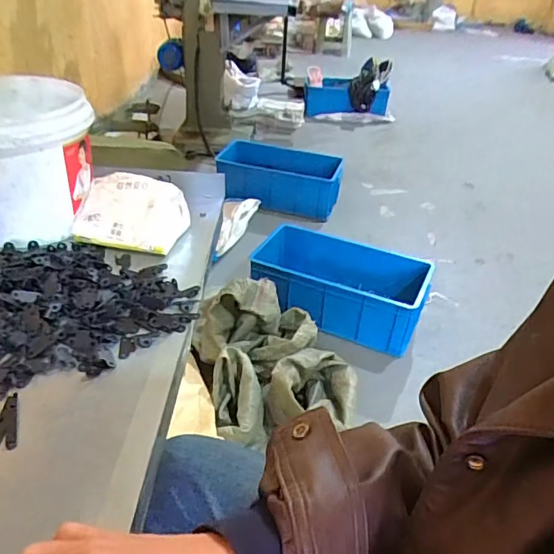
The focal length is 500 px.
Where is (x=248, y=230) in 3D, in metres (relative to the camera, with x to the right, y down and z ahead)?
(-0.128, -0.204, 2.238)

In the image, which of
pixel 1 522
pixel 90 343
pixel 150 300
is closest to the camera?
pixel 1 522

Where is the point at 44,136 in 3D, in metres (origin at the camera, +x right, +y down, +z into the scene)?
(-0.252, -0.152, 0.547)

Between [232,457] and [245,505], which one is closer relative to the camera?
[245,505]

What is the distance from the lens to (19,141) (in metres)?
0.531

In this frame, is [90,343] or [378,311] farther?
[378,311]

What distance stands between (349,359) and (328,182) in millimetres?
1085

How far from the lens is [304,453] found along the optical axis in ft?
0.994

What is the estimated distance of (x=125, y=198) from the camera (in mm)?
593

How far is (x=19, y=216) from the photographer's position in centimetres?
58.4

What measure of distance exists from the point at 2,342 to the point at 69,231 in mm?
192

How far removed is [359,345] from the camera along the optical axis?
65.91 inches

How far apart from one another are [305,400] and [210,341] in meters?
0.327

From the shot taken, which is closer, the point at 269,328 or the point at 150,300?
the point at 150,300

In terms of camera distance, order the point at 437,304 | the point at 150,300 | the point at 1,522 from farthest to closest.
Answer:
the point at 437,304 > the point at 150,300 > the point at 1,522

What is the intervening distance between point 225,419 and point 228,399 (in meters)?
0.053

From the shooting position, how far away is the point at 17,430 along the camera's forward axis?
389 millimetres

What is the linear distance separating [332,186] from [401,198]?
0.500 m

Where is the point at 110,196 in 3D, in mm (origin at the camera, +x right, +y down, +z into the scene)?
(-196, -94, 594)

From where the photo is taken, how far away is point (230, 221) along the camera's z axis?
222.6 cm

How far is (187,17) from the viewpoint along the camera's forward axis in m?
2.583

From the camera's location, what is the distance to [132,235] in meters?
0.592

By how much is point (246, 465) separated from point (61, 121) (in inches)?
17.03
